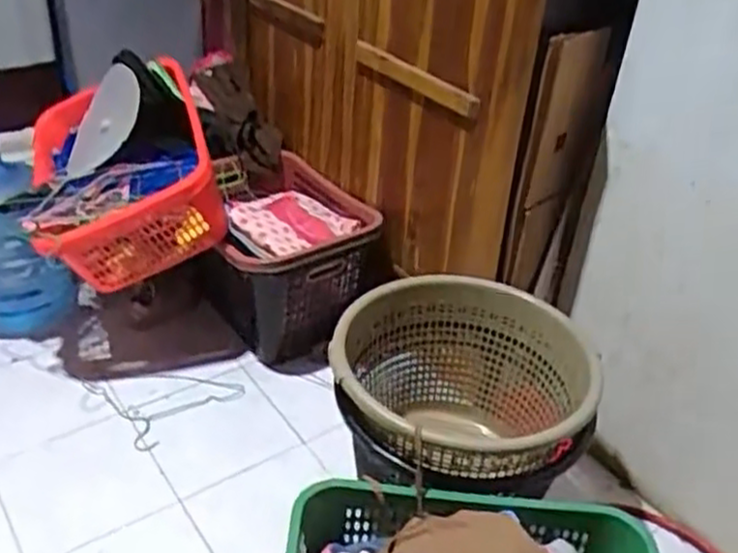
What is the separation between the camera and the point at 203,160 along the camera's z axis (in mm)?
2063

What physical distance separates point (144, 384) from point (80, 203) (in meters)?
0.500

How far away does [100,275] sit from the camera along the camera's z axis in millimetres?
1893

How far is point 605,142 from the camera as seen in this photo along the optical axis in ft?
4.786

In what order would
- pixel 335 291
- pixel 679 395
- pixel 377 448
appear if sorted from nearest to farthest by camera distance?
pixel 377 448
pixel 679 395
pixel 335 291

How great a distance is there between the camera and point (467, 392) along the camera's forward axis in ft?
5.852

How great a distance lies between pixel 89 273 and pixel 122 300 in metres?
0.473

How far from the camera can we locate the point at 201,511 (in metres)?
1.623

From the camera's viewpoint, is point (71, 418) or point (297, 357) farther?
point (297, 357)

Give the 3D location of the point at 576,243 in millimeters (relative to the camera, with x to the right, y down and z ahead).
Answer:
(421, -68, 1533)

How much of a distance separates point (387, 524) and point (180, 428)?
0.766 m

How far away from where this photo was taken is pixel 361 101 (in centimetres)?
234.7

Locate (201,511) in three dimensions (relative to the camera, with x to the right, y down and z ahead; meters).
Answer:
(-0.358, 0.504, 1.623)

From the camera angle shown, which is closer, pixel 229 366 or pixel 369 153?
pixel 229 366

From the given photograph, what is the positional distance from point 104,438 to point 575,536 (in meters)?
1.188

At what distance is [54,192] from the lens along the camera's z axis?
203.5 centimetres

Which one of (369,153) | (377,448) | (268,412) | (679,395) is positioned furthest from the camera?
(369,153)

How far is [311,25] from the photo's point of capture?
2.661m

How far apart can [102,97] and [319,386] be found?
1.143m

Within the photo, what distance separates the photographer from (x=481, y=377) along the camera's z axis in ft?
5.753

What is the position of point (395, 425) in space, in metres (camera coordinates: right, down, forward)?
(0.044, 0.251, 1.274)

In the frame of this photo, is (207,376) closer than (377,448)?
No

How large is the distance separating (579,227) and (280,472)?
2.807ft
